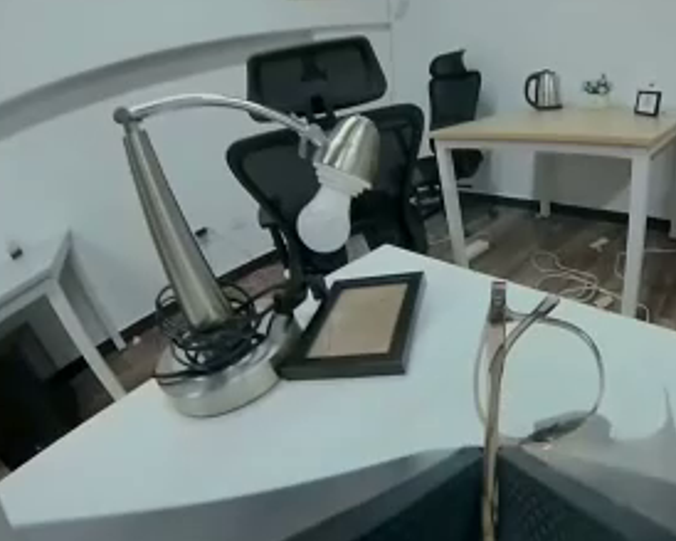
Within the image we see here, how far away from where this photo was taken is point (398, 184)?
1132 millimetres

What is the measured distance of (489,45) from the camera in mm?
2052

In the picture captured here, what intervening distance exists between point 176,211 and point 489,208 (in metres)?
2.64

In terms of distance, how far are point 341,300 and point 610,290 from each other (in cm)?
155.3

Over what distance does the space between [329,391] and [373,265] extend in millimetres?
220

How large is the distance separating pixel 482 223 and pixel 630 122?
139.1 centimetres

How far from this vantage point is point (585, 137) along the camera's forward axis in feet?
3.24

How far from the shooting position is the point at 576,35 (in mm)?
1550

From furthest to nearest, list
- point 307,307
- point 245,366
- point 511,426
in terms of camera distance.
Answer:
point 307,307
point 245,366
point 511,426

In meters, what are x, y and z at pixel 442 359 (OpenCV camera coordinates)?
(0.086, 0.077, 0.303)

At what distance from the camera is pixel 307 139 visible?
0.36 m

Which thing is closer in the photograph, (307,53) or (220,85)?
(307,53)

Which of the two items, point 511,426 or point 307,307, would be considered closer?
point 511,426

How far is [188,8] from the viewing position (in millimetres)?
2006

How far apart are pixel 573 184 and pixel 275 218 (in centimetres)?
192.9

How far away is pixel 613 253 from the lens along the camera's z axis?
5.274ft

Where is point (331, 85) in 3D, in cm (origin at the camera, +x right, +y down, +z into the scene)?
(-3.6, -44.0, 86.9)

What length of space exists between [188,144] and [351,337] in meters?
2.30

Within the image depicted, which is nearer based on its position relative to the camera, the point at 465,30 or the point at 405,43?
the point at 465,30

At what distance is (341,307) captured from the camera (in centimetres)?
41.4

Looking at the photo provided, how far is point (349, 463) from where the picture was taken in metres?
0.25

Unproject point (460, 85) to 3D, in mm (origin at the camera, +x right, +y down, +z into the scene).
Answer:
(741, -1261, 2245)

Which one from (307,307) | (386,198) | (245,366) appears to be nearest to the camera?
(245,366)
